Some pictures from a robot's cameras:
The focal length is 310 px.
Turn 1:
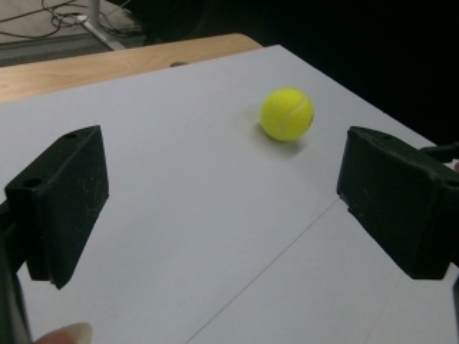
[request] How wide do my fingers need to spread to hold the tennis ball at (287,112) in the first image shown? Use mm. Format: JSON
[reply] {"estimate_mm": 65}
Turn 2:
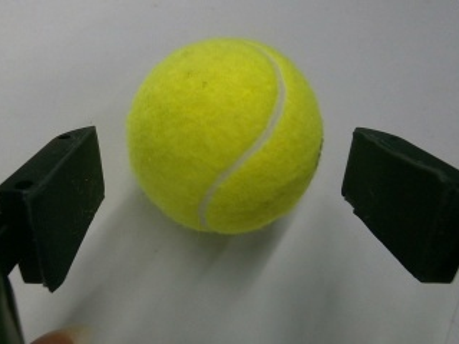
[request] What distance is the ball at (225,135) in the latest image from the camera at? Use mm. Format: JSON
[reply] {"estimate_mm": 79}
